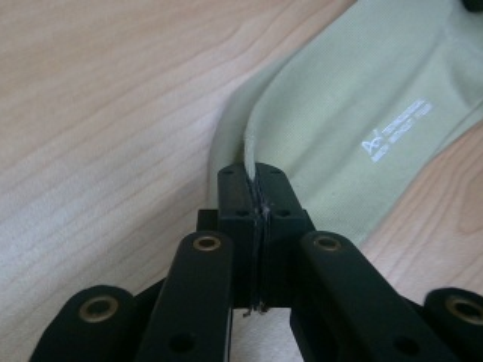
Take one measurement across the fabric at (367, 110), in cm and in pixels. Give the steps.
True span ≈ 6.9 cm
Edge pixels: (313, 41), (417, 172)
Span in pixels = √((417 - 313)² + (172 - 41)²) = 167 px
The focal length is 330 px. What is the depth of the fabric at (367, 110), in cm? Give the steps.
Distance = focal length · true span / span in pixels = 330 · 6.9 / 167 = 13.6 cm
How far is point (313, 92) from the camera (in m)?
0.13
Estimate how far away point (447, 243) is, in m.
0.13
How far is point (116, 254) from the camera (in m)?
0.11
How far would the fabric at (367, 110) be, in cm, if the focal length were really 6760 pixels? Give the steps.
Distance = focal length · true span / span in pixels = 6760 · 6.9 / 167 = 279.3 cm
